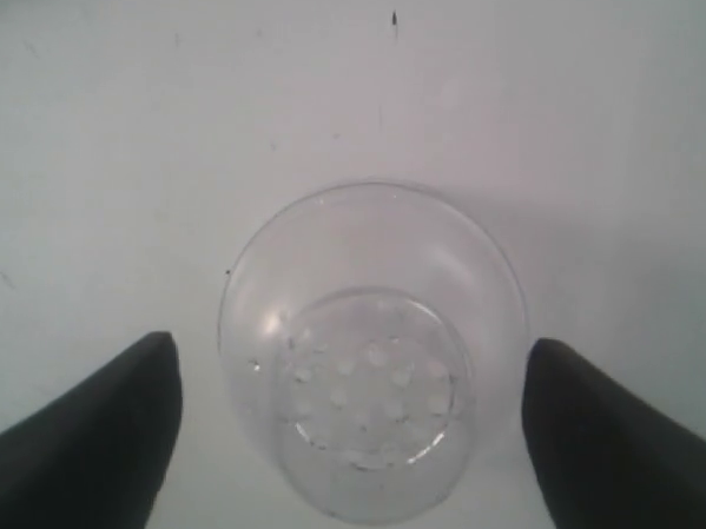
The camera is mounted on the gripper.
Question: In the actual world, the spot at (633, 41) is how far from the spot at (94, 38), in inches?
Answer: approx 6.1 in

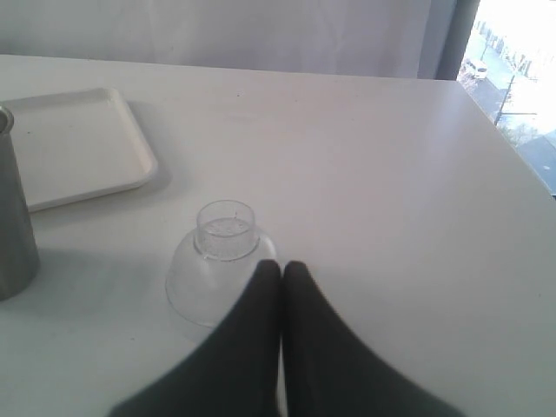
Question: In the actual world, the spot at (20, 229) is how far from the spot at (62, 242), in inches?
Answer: approx 2.5 in

